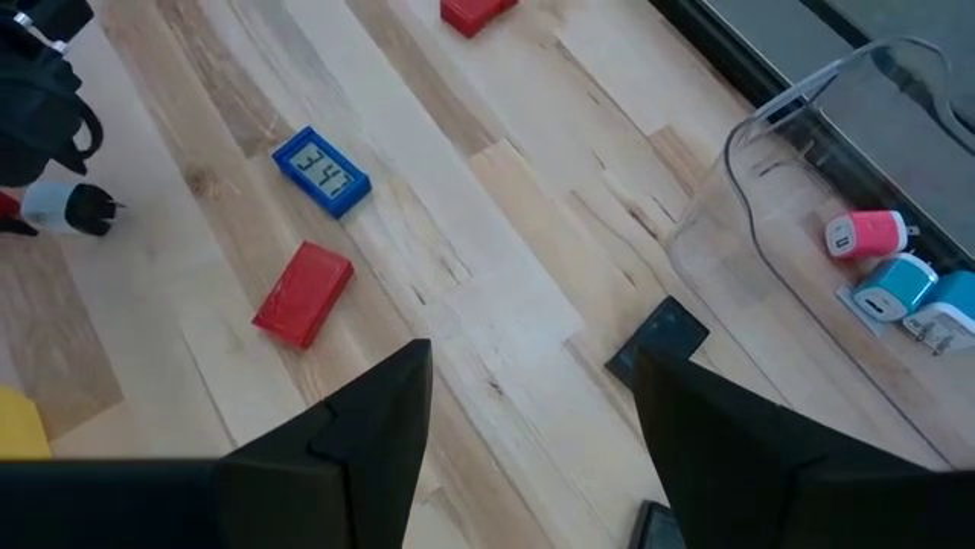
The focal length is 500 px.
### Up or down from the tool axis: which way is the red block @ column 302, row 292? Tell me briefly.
It's down.

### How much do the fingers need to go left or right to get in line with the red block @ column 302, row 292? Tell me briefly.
Estimate: 5.0 inches to the left.

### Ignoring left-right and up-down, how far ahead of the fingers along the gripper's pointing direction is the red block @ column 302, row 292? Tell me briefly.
The red block @ column 302, row 292: 7.5 inches.

